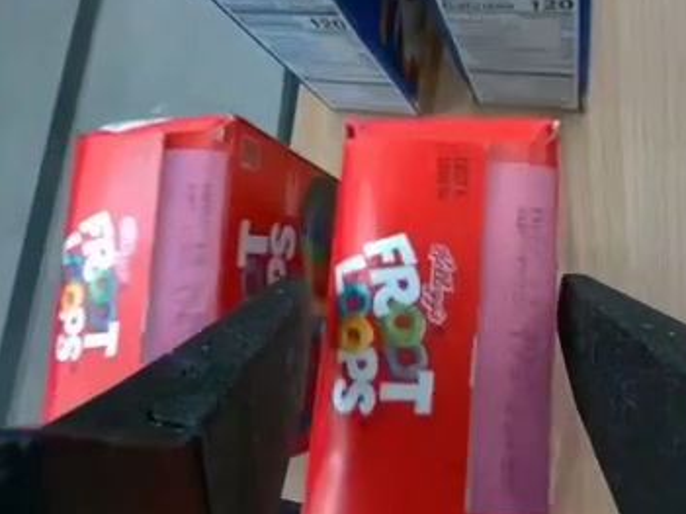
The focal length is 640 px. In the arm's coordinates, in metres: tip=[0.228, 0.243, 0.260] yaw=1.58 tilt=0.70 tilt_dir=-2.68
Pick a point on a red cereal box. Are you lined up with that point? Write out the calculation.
Red cereal box: at (432, 417)
Spot straight below the gripper: (446, 303)
Offset right in the picture ≈ -0.003 m
Offset up in the picture ≈ -0.020 m
Picture right, in the arm's axes = (cos(yaw), sin(yaw)) = (cos(1.58), sin(1.58)) = (-0.009, 1.000)
Picture up, in the arm's axes = (-sin(yaw), cos(yaw)) = (-1.000, -0.009)
Move = offset right × picture right + offset up × picture up = -0.003 × (-0.009, 1.000) + (-0.020) × (-1.000, -0.009) = (0.020, -0.003) m
Target = tip + move = (0.228, 0.243) + (0.020, -0.003) = (0.248, 0.240) m
Length of the move = √(0.020² + (-0.003)²) = 0.02022 m
Lined up (within 0.02 m)? 0.02022 ≥ 0.02, so no
